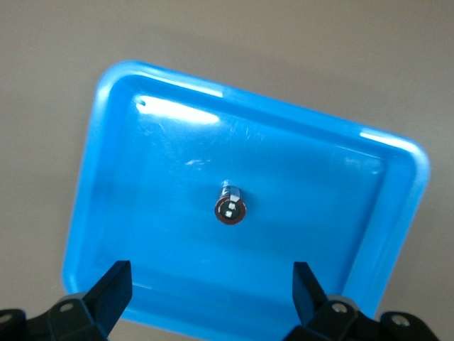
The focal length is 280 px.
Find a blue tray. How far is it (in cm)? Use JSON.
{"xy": [331, 186], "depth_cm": 29.9}
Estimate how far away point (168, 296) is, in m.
0.317
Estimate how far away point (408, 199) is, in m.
0.274
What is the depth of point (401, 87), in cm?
28.3
